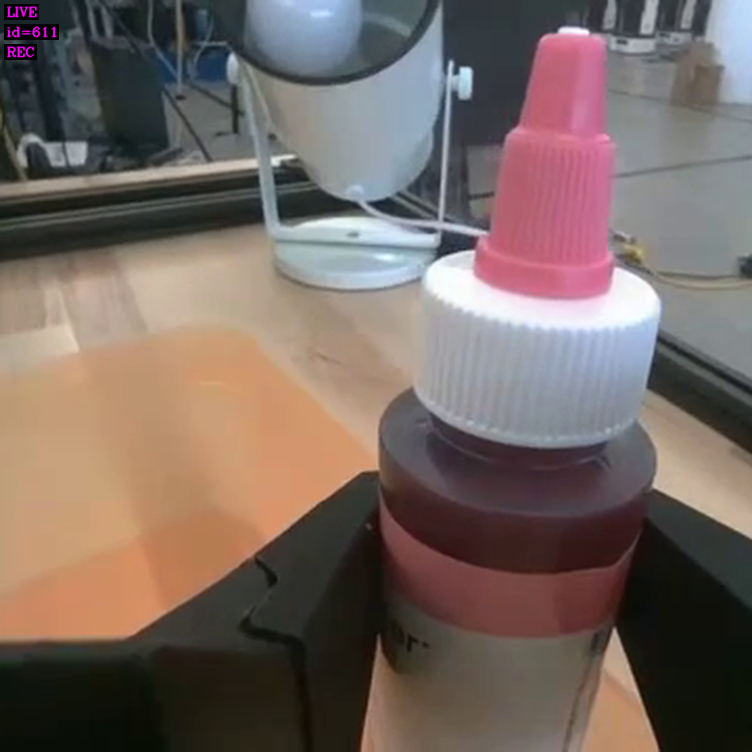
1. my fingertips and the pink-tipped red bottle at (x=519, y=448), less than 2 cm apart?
no
